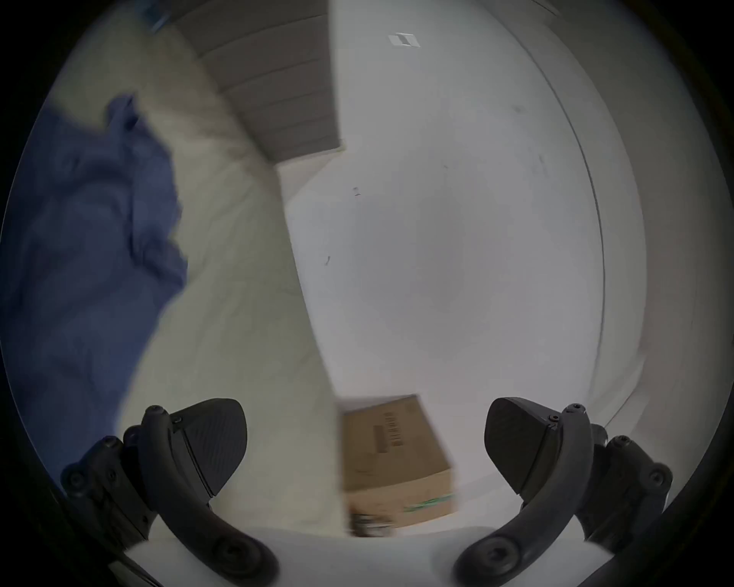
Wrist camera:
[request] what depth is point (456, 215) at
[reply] 112.6 cm
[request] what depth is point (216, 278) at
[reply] 38.6 cm
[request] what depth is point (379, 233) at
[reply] 110.9 cm
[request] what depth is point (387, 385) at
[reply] 126.8 cm
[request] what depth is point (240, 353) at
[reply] 42.9 cm
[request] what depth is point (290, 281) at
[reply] 95.3 cm
